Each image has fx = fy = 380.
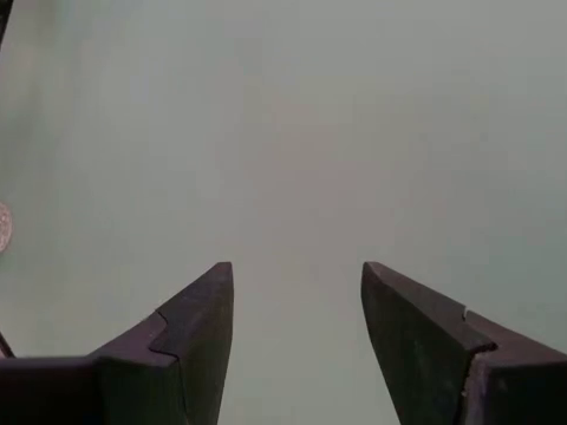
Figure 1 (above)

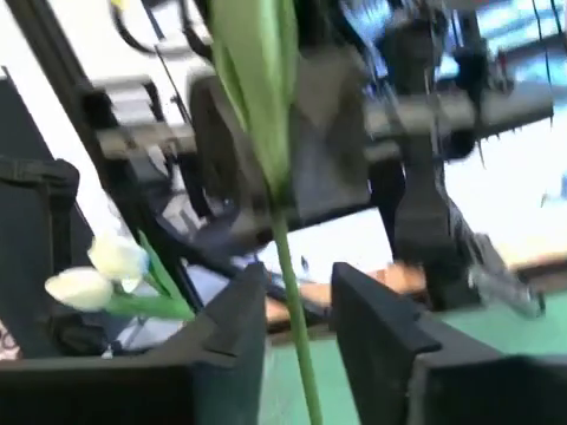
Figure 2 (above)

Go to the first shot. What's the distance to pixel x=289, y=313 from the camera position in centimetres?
25.4 cm, roughly.

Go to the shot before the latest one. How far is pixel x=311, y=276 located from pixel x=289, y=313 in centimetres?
Straight line: 3.0 cm.

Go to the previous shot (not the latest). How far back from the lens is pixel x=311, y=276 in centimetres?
The camera is 24.7 cm from pixel x=311, y=276.

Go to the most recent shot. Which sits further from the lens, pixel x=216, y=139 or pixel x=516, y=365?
That would be pixel x=216, y=139.

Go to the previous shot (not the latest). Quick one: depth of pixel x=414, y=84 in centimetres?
Pixel x=414, y=84 sits about 22.3 cm away.

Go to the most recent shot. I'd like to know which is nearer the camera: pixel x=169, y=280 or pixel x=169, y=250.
Pixel x=169, y=280, by the look of it.

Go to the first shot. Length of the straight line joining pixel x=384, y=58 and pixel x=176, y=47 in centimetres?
It comes to 18.0 cm.

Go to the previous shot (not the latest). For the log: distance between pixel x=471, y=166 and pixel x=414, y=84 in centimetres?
It's about 5.8 cm.

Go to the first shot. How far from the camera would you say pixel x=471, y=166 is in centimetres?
About 20.6 cm from the camera.

